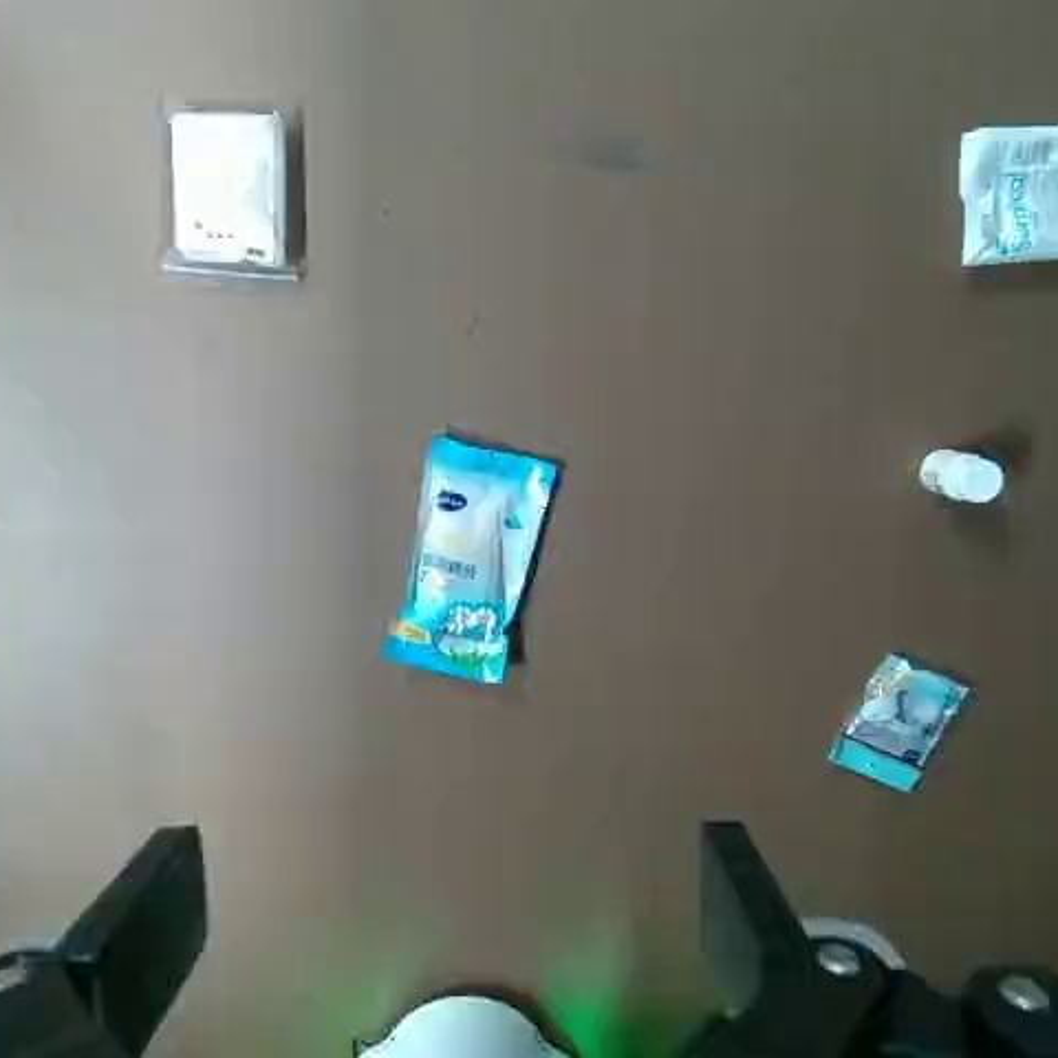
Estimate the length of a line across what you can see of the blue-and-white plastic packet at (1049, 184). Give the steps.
Real size ~ 8.8 cm
Opposite edges: (1046, 126), (1053, 258)
Size in pixels = sqrt((1053 - 1046)**2 + (258 - 126)**2) = 132 px
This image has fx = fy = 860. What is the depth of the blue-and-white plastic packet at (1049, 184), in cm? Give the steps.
Depth = focal length * real size / size in pixels = 860 * 8.8 / 132 = 57.3 cm
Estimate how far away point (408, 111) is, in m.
0.585
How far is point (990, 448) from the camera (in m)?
0.628
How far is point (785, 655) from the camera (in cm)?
66.1
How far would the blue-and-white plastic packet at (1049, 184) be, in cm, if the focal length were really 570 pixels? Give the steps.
Depth = focal length * real size / size in pixels = 570 * 8.8 / 132 = 38.0 cm
